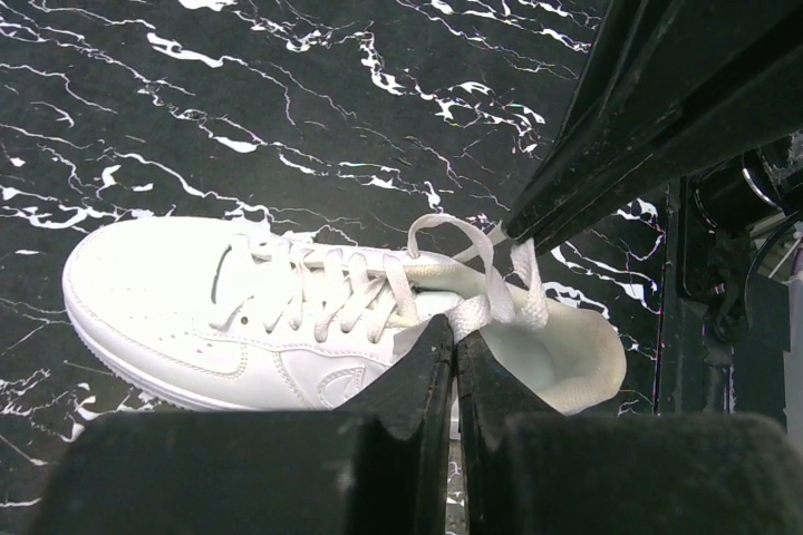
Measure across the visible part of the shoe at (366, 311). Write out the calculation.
Physical size ≈ 25.9 cm
Edge pixels: (66, 309), (600, 314)
Apparent size = √((600 − 66)² + (314 − 309)²) = 534 px
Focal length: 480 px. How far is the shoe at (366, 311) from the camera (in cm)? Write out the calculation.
Distance = focal length × physical size ÷ apparent size = 480 × 25.9 ÷ 534 = 23.3 cm
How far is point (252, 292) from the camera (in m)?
0.224
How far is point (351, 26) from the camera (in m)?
0.391
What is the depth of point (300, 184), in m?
0.332
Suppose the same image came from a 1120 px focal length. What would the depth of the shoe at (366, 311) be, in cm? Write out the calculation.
Distance = focal length × physical size ÷ apparent size = 1120 × 25.9 ÷ 534 = 54.3 cm
